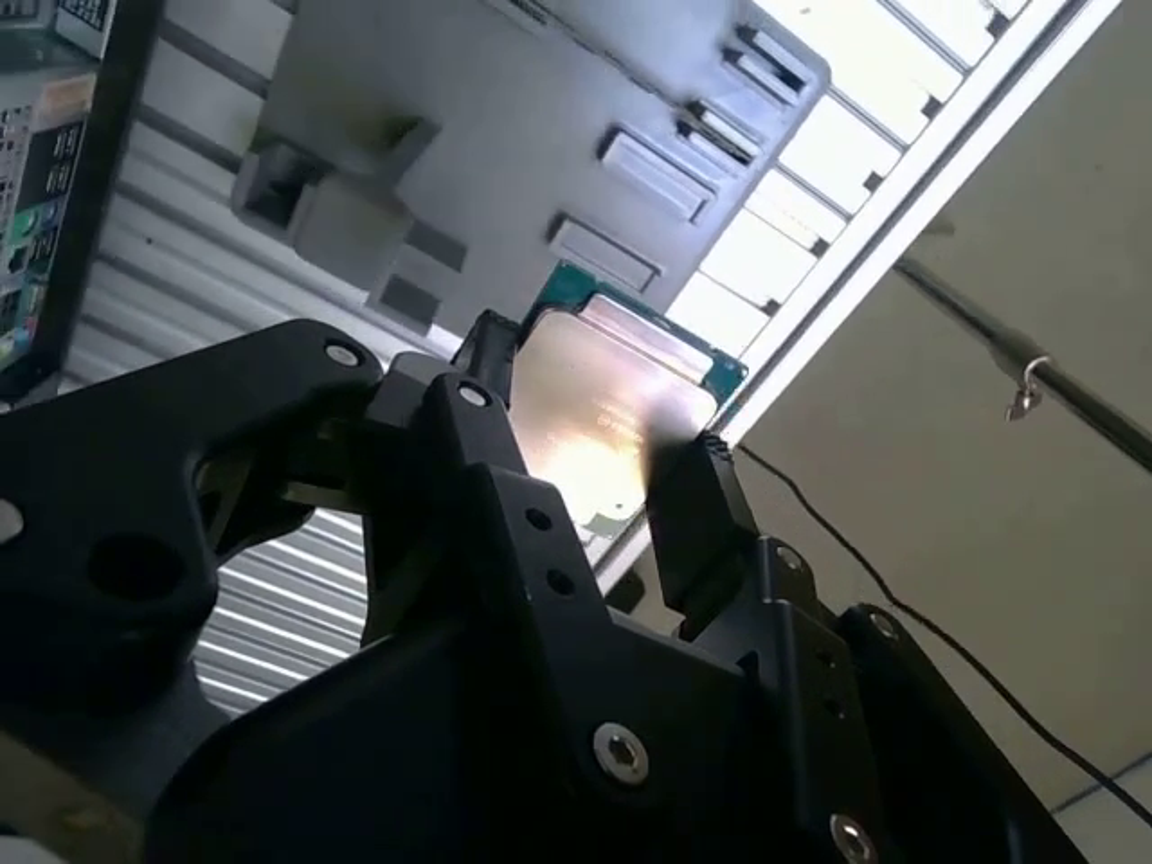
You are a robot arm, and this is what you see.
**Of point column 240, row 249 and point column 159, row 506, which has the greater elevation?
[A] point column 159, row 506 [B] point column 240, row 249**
A

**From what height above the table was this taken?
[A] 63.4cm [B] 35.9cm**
B

